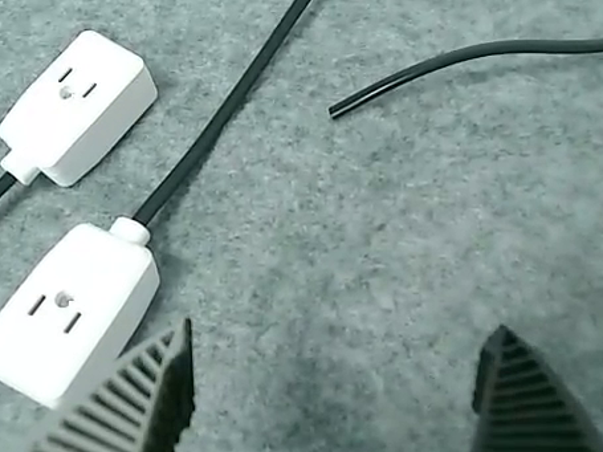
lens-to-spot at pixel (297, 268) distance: 17.9 centimeters
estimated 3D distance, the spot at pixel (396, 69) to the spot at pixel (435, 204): 5.5 centimeters
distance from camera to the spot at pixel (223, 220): 18.8 centimeters
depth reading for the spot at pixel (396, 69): 21.3 centimeters
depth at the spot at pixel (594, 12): 22.4 centimeters
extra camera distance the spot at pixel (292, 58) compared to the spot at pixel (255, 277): 3.9 centimeters
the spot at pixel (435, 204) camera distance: 18.7 centimeters
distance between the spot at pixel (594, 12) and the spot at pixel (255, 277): 15.7 centimeters
